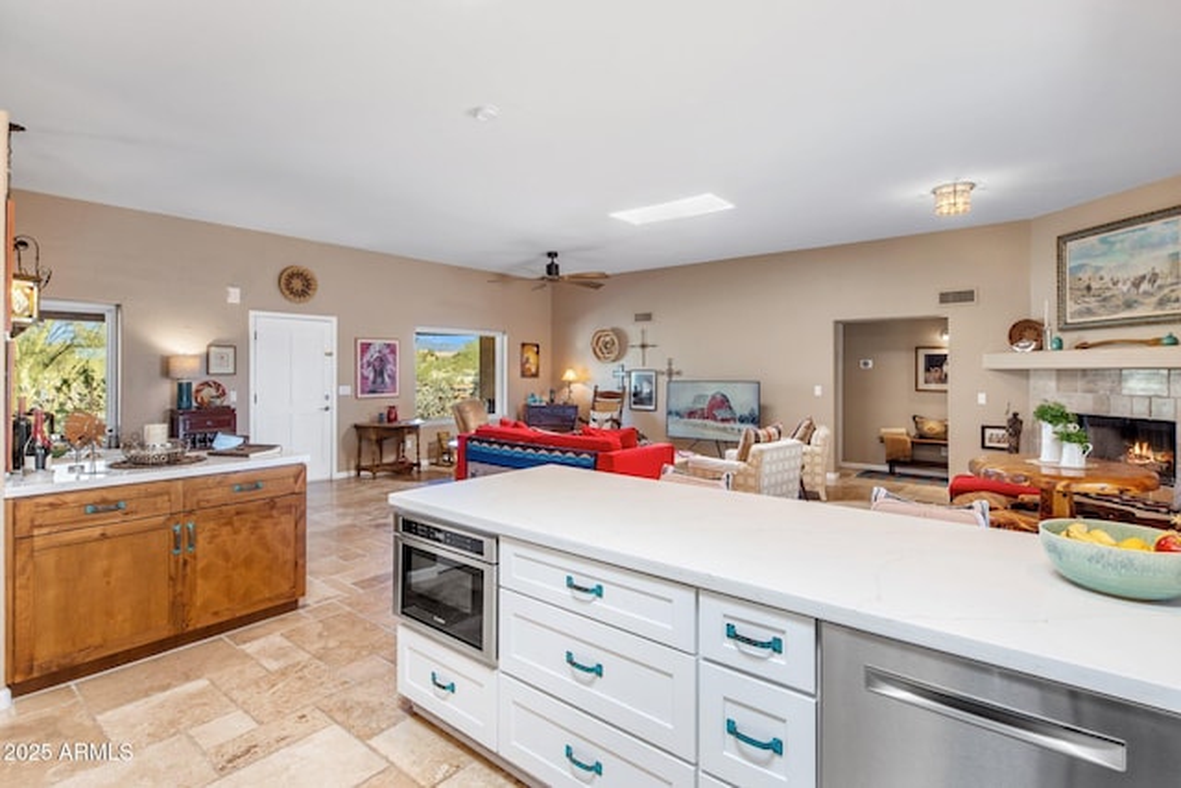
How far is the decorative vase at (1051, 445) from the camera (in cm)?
360.2
